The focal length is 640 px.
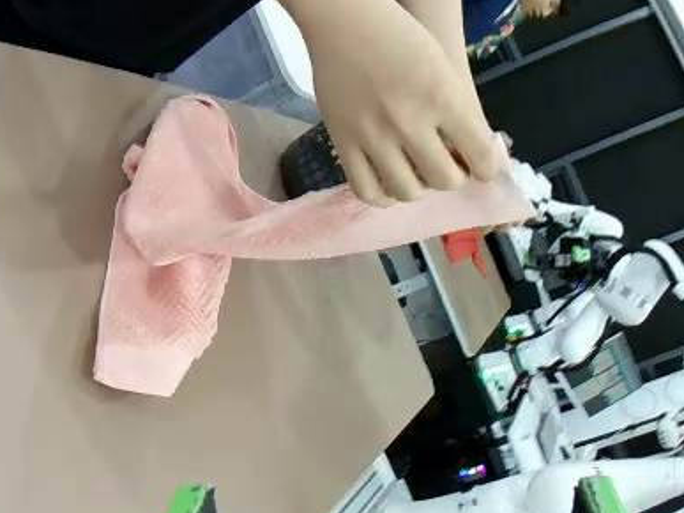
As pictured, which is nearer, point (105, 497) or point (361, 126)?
point (361, 126)

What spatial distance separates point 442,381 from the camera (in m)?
2.11

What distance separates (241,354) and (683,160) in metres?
4.58

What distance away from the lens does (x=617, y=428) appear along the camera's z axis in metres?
3.08

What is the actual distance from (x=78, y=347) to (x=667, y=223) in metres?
4.77

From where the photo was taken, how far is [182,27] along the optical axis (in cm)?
75.9

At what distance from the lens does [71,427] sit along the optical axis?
47.2 cm

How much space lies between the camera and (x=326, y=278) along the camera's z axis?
1021mm

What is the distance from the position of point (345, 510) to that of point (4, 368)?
0.75 meters

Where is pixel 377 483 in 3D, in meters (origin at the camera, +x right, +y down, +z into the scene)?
(0.065, 0.438, 1.187)

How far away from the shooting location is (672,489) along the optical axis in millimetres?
878

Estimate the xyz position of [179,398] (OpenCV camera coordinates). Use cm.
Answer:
(-16.1, 13.6, 60.3)

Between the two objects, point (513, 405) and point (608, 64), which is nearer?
point (513, 405)

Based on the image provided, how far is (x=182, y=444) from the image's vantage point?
58.0cm

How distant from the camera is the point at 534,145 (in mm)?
4738

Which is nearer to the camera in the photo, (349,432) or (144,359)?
(144,359)

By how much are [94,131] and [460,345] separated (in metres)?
1.62

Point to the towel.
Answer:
(172,264)
